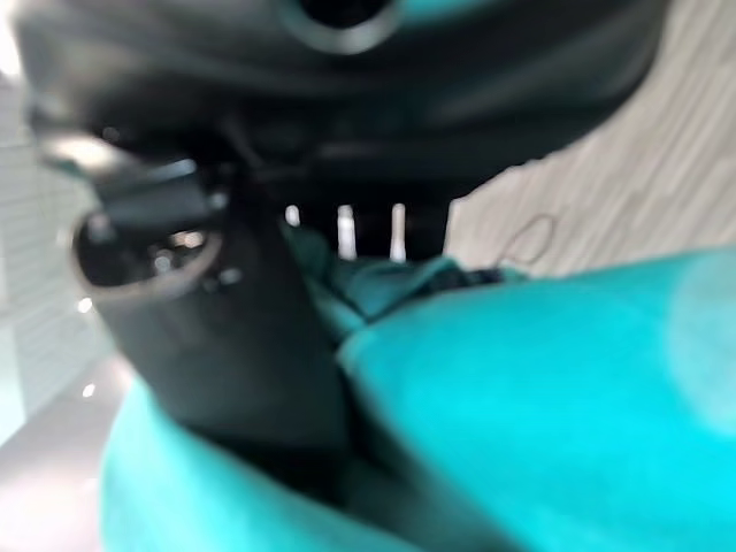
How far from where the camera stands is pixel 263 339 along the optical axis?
0.062 m

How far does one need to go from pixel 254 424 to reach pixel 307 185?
0.048 m

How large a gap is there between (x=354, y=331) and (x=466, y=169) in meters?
0.041

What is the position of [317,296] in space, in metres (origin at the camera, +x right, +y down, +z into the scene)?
(-0.011, 0.002, 0.082)

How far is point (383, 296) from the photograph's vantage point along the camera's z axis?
0.284ft

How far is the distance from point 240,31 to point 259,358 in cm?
4.8

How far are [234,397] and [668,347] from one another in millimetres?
86

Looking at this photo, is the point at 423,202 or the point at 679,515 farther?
the point at 423,202

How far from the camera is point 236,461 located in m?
0.067

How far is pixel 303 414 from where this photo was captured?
0.070m

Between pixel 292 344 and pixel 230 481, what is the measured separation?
0.027 meters

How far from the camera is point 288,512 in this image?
63mm

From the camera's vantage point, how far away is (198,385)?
0.063 meters

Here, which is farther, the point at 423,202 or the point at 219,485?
the point at 423,202

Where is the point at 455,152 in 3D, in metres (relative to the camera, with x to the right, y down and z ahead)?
(0.016, -0.025, 0.064)

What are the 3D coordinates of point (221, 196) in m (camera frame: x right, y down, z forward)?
(-0.023, -0.015, 0.056)

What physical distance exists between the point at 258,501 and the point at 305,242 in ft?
0.184

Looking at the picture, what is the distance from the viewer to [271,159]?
0.062 metres

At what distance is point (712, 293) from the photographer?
0.077m

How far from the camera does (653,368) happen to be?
6.9 cm
